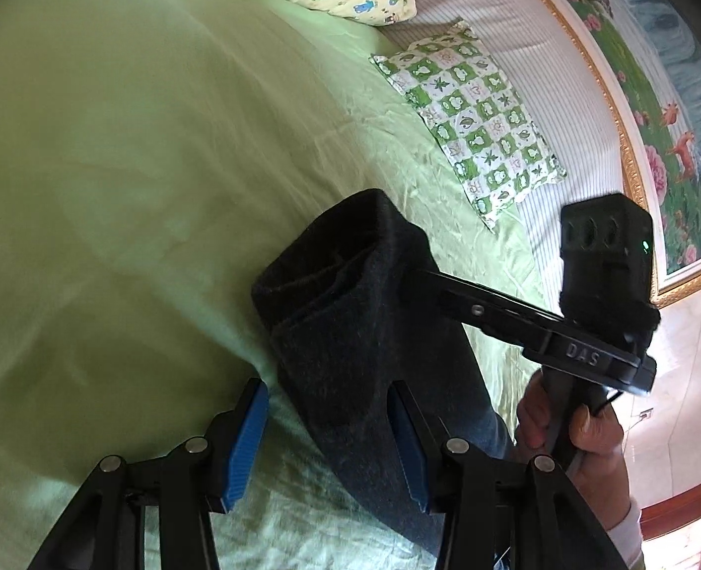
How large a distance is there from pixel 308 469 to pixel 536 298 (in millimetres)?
675

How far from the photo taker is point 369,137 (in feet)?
0.868

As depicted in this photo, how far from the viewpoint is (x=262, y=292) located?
11.6 centimetres

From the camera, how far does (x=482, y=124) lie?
41.8 centimetres

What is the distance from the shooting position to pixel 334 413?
0.110 m

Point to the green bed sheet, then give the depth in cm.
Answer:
(109, 197), 7.9 cm

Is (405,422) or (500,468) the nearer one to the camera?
(500,468)

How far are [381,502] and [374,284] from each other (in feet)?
0.340

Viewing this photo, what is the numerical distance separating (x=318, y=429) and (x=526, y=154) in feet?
1.812

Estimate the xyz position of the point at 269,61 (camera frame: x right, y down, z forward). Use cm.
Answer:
(-5.9, -17.7, 18.7)

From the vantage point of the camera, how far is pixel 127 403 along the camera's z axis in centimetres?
6.6

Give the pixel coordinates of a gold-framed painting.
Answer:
(656,122)

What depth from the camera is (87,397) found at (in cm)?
5.7

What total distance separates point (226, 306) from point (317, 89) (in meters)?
0.213

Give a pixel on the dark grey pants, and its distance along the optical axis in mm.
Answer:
(358, 322), 118 mm

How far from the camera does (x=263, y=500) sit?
8.7 centimetres

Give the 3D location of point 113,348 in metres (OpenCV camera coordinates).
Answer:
(-0.069, 0.017, 0.069)

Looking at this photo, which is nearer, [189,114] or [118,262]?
[118,262]

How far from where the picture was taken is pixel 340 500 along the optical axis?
0.371 ft

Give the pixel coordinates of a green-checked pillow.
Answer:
(472,122)

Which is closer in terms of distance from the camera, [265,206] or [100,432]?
[100,432]
